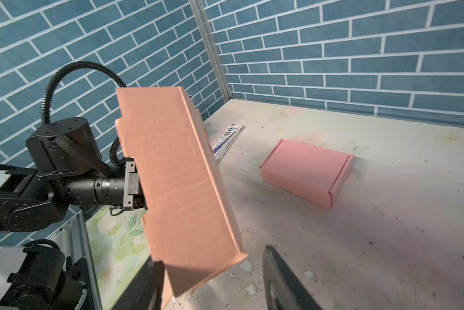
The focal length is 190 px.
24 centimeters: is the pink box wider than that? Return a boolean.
false

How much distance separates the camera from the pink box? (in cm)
39.2 centimeters

